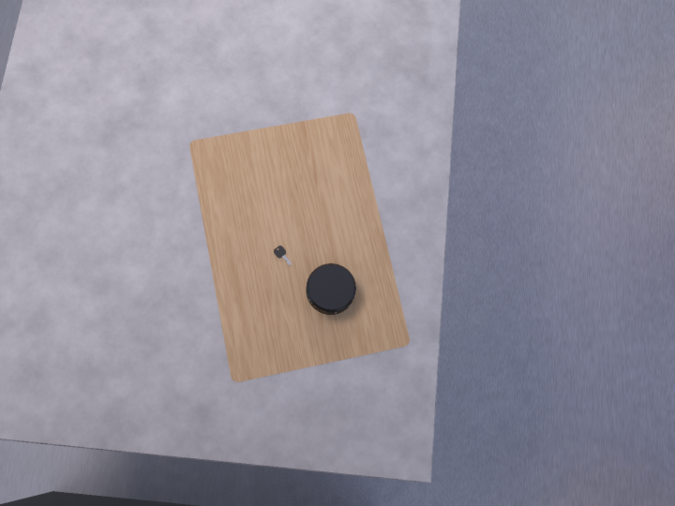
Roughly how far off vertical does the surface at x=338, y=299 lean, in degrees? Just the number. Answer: 90
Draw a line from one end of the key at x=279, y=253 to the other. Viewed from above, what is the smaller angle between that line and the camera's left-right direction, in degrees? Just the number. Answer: 51
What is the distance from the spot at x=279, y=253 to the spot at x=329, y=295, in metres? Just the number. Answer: 0.122
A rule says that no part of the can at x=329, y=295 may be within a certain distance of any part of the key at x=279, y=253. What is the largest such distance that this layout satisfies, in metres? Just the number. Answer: 0.041
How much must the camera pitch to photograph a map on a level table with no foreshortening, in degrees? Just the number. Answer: 15
